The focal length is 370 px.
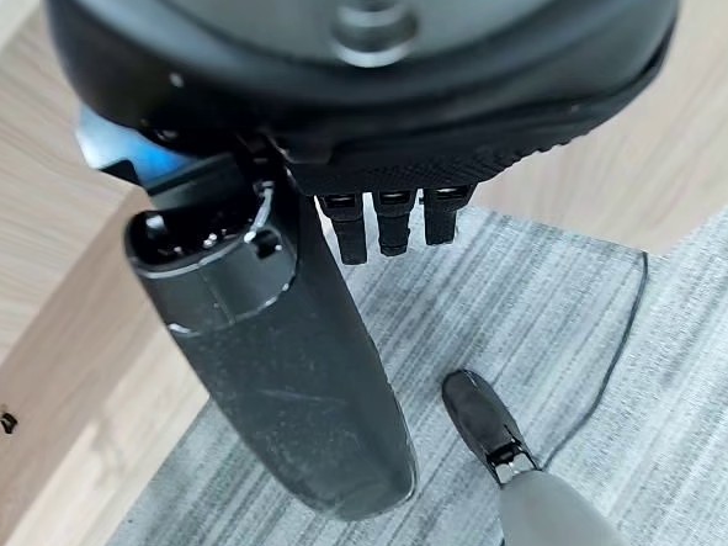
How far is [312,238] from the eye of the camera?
7.1cm

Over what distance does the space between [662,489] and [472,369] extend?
27.3cm

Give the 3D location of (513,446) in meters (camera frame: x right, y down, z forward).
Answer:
(0.187, 0.219, 0.467)

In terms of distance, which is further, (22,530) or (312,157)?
(22,530)

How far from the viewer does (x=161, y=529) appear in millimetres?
541

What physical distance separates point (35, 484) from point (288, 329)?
0.743 m

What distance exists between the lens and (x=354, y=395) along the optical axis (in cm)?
7.7

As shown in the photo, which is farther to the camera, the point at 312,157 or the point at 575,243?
the point at 575,243

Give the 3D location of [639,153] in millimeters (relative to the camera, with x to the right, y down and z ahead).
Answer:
(223, -96, 312)

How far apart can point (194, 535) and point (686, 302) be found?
78.1 cm

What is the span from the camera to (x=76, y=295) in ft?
2.044

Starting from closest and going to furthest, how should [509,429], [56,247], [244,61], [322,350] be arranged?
1. [244,61]
2. [322,350]
3. [509,429]
4. [56,247]

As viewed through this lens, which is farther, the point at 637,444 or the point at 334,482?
the point at 637,444

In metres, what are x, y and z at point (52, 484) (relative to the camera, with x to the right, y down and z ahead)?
(-0.466, 0.317, 0.529)

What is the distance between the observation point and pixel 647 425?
49.8cm

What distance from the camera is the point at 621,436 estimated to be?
49.8 centimetres

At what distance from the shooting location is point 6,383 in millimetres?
602

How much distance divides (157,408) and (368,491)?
55.6cm

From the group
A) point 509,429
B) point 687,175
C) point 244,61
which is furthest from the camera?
point 509,429

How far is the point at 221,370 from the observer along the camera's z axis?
0.213ft

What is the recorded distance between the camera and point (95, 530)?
517mm

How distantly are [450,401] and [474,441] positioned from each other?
59 millimetres
